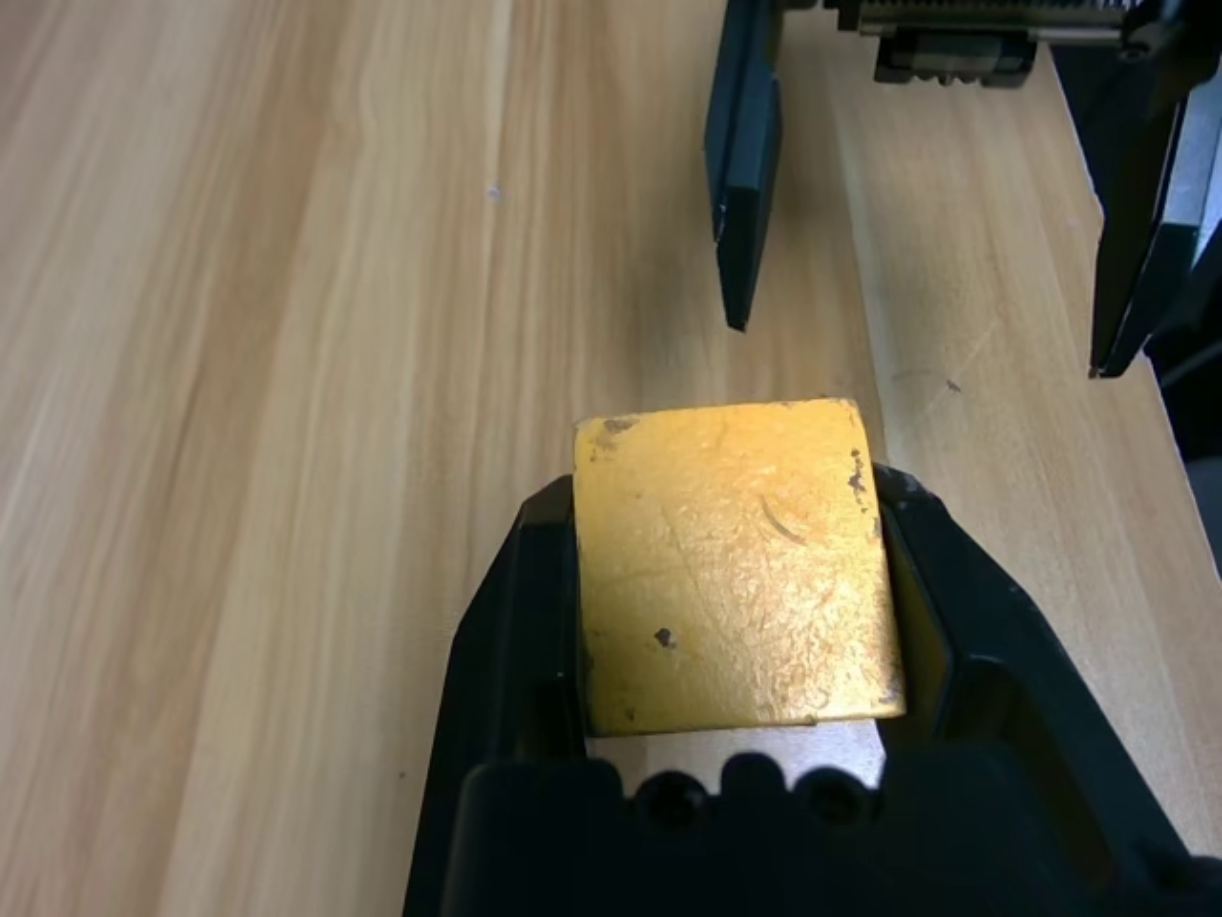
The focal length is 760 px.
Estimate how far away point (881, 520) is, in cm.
10.6
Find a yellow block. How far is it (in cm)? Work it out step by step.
Pixel: (737, 564)
Edges: (725, 405), (747, 727)
Size in the image = sqrt((747 - 725)^2 + (727 - 405)^2) = 323 px
Actual size ≈ 4.5 cm
Depth = focal length * actual size / size in the image = 760 * 4.5 / 323 = 10.6 cm
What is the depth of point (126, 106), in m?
0.330
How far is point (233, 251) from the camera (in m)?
0.297
